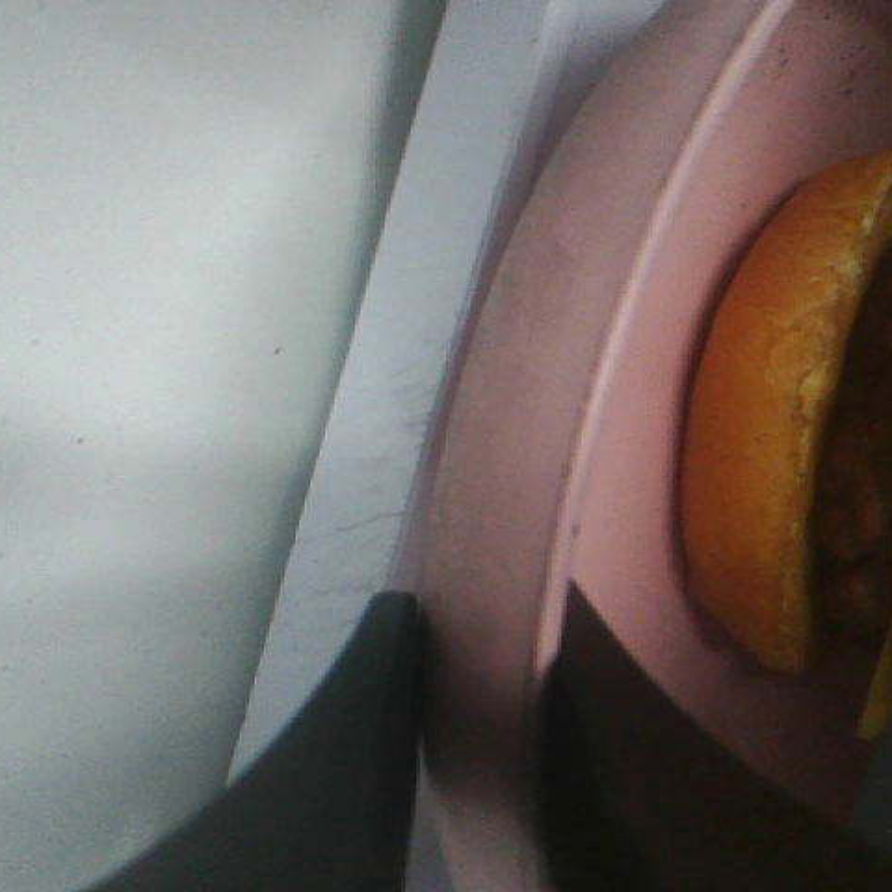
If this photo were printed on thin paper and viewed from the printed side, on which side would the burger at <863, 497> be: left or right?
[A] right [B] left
A

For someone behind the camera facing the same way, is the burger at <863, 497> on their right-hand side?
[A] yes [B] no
A

